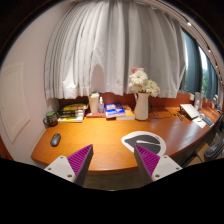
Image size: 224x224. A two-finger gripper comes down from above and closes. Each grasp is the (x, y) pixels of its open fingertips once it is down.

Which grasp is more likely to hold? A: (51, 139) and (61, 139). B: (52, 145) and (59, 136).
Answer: A

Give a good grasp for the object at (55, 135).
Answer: [[49, 143], [61, 141]]

